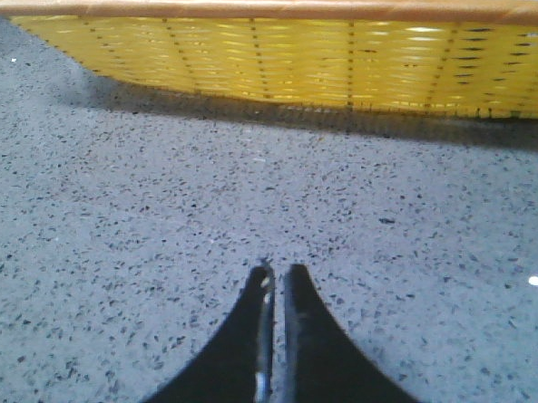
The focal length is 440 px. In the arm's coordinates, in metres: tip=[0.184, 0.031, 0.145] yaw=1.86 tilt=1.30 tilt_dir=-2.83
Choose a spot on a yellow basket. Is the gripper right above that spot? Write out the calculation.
Yellow basket: at (278, 53)
Spot straight below the gripper: (284, 376)
Offset right in the picture ≈ 0.005 m
Offset up in the picture ≈ 0.140 m
Picture right, in the arm's axes = (cos(yaw), sin(yaw)) = (cos(1.86), sin(1.86)) = (-0.285, 0.958)
Picture up, in the arm's axes = (-sin(yaw), cos(yaw)) = (-0.958, -0.285)
Move = offset right × picture right + offset up × picture up = 0.005 × (-0.285, 0.958) + 0.140 × (-0.958, -0.285) = (-0.136, -0.035) m
New position = tip + move = (0.184, 0.031) + (-0.136, -0.035) = (0.048, -0.004) m
Distance to move = √((-0.136)² + (-0.035)²) = 0.140 m
Lined up (within 0.02 m)? 0.140 ≥ 0.02, so no
